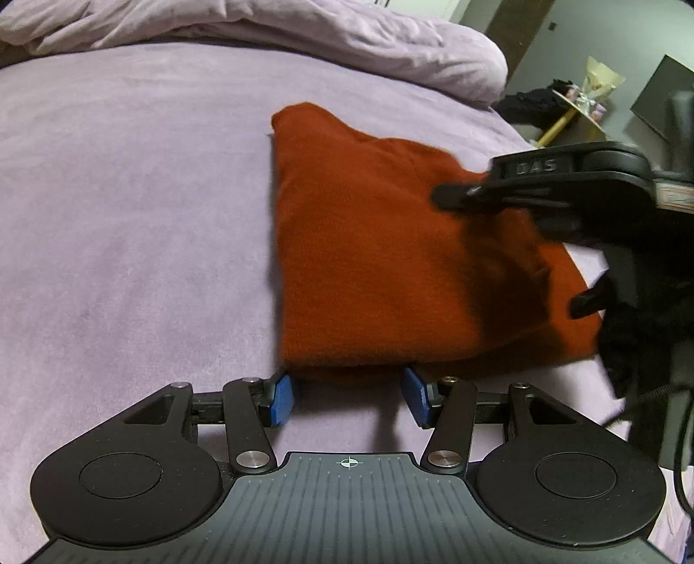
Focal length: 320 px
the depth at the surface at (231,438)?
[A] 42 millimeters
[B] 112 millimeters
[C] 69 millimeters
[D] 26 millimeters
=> C
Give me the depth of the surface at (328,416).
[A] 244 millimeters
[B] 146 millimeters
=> B
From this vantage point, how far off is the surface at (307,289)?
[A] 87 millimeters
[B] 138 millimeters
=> B
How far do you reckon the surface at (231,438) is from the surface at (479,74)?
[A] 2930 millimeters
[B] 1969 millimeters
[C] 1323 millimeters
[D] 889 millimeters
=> D
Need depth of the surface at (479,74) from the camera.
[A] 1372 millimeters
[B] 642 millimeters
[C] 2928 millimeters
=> B
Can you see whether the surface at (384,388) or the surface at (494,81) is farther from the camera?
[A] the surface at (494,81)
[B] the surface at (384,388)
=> A
